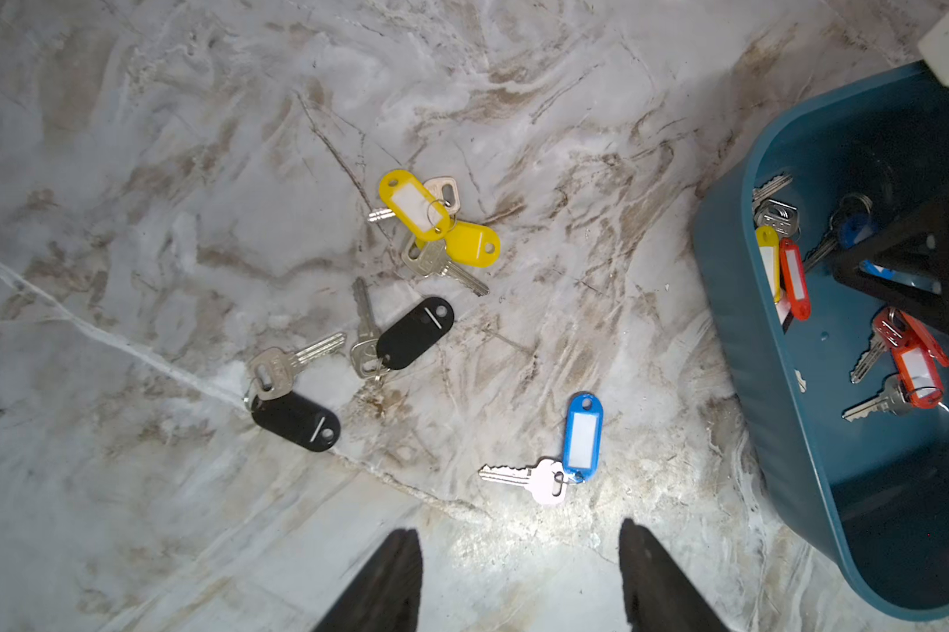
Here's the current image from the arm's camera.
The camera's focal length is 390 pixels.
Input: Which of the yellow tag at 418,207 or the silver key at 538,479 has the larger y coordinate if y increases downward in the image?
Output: The silver key.
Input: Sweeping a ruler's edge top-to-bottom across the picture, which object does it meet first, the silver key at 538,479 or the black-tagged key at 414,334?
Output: The black-tagged key.
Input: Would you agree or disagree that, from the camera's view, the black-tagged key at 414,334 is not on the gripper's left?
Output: Disagree.
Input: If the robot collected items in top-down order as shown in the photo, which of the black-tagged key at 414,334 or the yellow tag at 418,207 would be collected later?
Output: The black-tagged key.
